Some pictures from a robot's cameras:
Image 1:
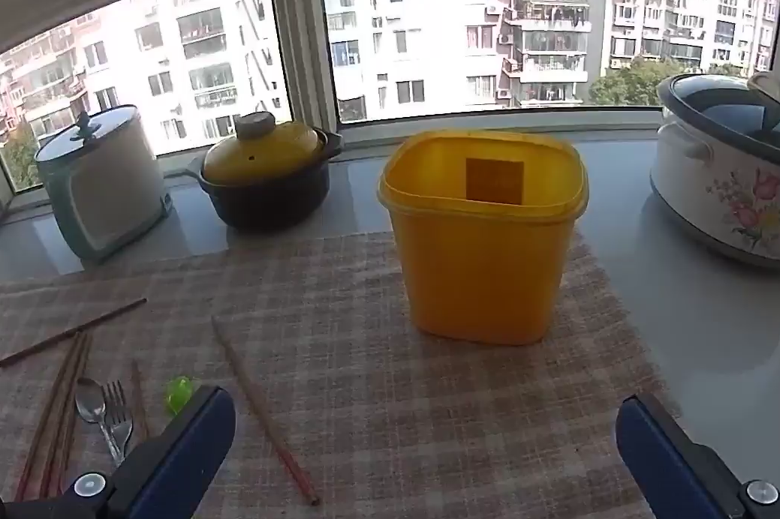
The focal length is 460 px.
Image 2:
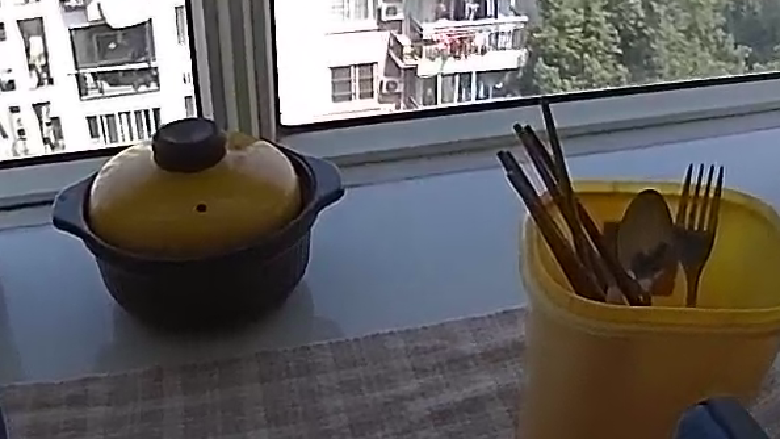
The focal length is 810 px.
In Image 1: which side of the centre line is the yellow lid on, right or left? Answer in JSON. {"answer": "left"}
